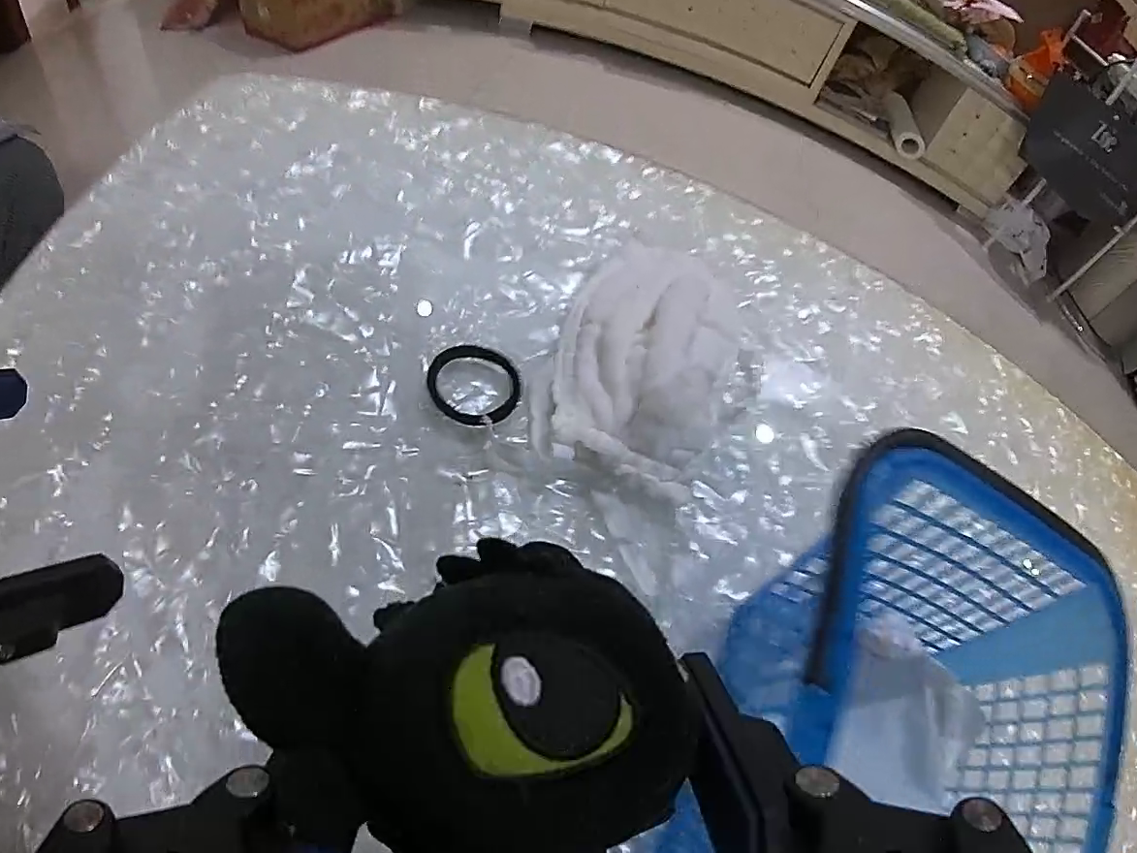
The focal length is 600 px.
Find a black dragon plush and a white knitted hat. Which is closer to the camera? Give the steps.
Black dragon plush: pixel (521, 716), depth ≈ 8.0 cm
White knitted hat: pixel (647, 348), depth ≈ 28.4 cm
Compare the depths: 8.0 < 28.4
Closer to the camera: black dragon plush
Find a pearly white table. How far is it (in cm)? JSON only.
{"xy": [298, 261], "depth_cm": 30.6}
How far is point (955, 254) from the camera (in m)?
1.14
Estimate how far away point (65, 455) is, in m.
0.25
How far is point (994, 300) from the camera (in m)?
1.12
